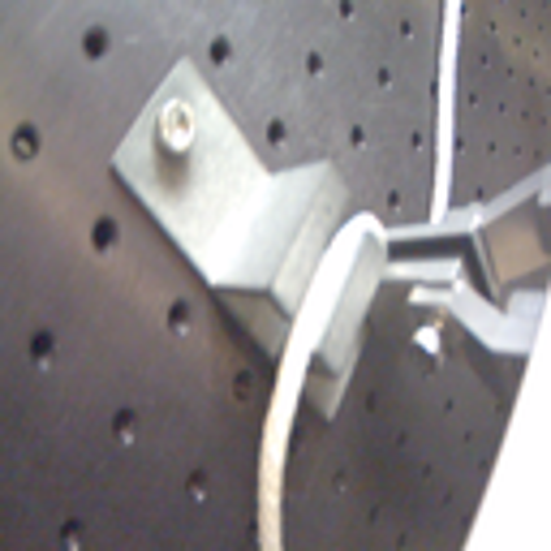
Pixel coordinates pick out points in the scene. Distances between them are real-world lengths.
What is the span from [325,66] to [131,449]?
0.335 ft

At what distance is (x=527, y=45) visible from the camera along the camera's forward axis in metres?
0.246

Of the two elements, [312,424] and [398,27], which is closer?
[312,424]

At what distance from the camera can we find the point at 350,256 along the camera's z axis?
0.354 feet

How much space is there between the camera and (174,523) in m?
0.108

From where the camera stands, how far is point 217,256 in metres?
0.112

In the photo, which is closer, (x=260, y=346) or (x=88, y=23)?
(x=88, y=23)

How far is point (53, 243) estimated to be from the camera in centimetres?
9.0

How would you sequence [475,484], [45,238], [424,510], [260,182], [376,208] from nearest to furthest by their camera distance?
[45,238] → [260,182] → [376,208] → [424,510] → [475,484]

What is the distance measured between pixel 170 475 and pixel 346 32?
0.118 m

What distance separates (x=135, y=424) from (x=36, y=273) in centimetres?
3.6

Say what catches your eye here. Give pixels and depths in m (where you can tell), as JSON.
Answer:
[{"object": "cable", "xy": [325, 325]}, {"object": "fixture", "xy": [225, 191], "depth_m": 0.113}]

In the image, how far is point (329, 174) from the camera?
0.335 feet

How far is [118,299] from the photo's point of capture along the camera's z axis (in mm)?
100

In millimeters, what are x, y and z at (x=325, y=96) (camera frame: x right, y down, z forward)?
(14, -43, 138)

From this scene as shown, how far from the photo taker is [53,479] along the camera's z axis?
0.295 feet

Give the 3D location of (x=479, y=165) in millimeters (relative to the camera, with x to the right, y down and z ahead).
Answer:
(96, -41, 200)
